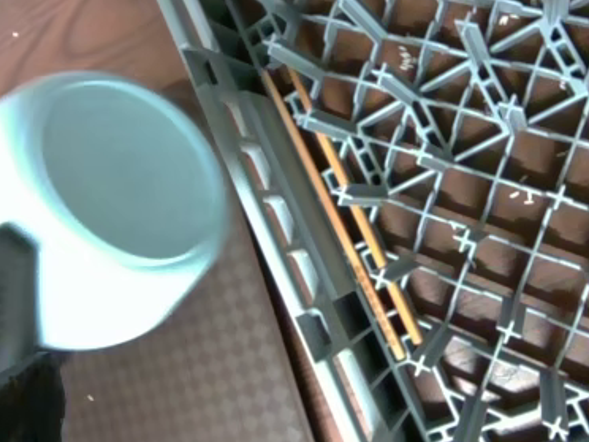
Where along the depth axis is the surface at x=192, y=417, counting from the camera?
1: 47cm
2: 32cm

1

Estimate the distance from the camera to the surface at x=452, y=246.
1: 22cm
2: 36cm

2

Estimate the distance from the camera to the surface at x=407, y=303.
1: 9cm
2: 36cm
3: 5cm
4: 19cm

2

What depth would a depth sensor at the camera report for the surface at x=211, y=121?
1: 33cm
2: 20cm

1

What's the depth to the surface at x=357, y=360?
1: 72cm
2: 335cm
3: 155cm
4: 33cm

4

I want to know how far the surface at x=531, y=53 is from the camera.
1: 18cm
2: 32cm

2

